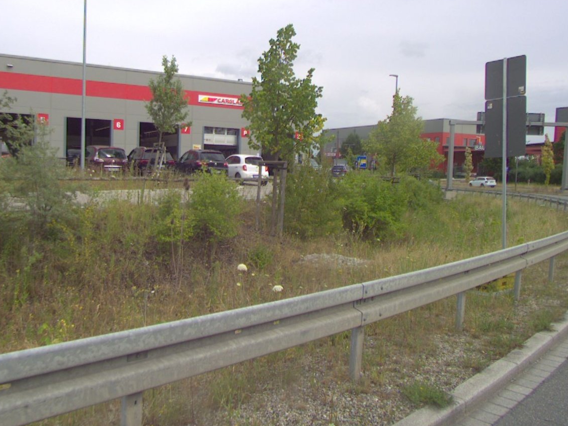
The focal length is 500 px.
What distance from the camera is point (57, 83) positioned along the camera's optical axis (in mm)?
30518

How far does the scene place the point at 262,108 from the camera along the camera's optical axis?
12299 mm

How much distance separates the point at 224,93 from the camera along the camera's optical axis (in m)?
37.1

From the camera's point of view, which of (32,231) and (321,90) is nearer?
(32,231)

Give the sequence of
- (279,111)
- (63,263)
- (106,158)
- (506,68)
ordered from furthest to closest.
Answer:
1. (106,158)
2. (279,111)
3. (63,263)
4. (506,68)

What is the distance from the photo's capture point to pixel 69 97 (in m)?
31.0

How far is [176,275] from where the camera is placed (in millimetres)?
10467

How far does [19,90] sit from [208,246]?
24552 millimetres

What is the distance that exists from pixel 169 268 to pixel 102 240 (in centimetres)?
185

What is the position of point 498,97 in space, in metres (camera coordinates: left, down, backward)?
(-3.35, -1.77, -8.39)

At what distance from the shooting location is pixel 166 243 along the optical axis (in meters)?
10.7

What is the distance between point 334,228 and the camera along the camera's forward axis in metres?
14.2

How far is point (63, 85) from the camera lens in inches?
1211

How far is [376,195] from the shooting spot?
18.4 metres

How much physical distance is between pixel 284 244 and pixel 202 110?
2591 cm

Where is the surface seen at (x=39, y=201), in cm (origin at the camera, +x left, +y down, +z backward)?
(440, -20, -851)

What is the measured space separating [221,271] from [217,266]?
0.34 metres

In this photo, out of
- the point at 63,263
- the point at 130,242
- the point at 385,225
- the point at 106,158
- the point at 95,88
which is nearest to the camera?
the point at 63,263

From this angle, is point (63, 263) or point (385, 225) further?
point (385, 225)

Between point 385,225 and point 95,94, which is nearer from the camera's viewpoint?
point 385,225

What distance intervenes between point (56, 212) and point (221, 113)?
96.6 feet

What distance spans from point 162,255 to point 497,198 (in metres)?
34.1

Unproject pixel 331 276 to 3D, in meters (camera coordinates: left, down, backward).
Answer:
(-0.94, 1.25, -10.59)
